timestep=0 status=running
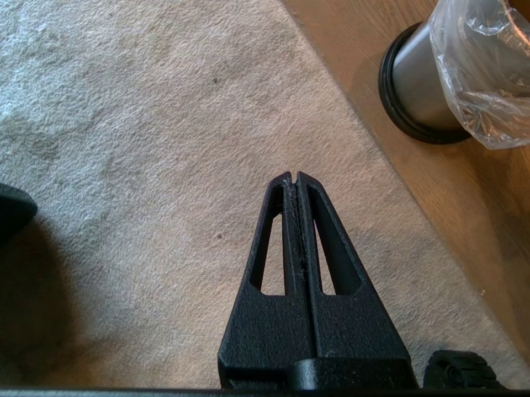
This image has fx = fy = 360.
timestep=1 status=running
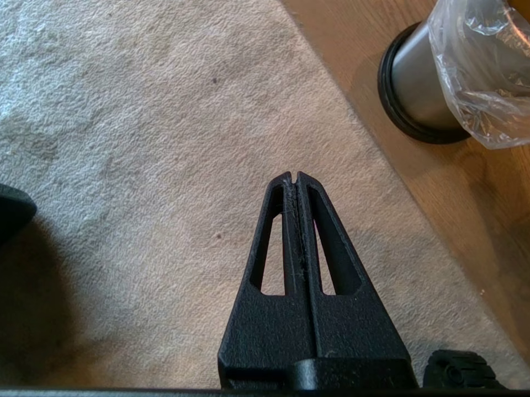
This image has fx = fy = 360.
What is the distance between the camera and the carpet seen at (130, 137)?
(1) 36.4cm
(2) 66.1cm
2
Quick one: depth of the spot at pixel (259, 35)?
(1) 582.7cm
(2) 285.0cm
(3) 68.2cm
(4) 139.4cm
3
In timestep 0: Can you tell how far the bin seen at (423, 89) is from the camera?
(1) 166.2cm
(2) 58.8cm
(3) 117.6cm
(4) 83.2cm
2
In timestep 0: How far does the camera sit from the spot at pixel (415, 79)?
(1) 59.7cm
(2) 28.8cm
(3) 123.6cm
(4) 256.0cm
1
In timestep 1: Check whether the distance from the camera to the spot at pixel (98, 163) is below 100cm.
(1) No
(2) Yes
2
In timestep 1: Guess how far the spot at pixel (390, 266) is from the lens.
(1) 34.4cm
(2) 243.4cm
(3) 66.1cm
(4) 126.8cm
3
